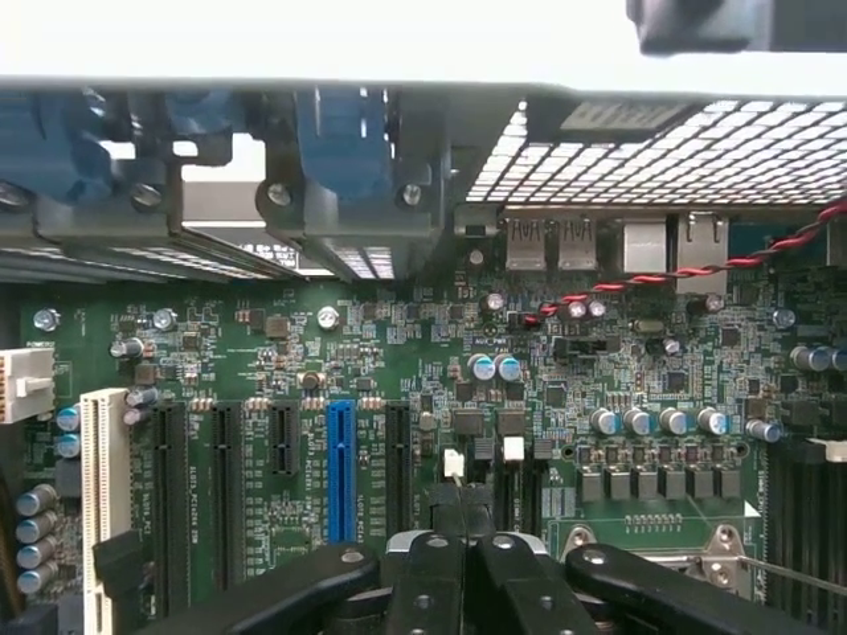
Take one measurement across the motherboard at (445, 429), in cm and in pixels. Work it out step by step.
Real span: about 28.6 cm
Edges: (27, 457), (803, 406)
Span in the image = sqrt((803 - 27)^2 + (457 - 406)^2) = 778 px
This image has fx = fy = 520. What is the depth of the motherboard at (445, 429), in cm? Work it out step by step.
Depth = focal length * real span / span in the image = 520 * 28.6 / 778 = 19.1 cm
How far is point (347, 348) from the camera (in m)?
0.19
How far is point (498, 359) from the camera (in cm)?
19.0
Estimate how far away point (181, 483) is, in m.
0.19
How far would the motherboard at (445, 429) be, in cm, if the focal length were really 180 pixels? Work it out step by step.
Depth = focal length * real span / span in the image = 180 * 28.6 / 778 = 6.6 cm
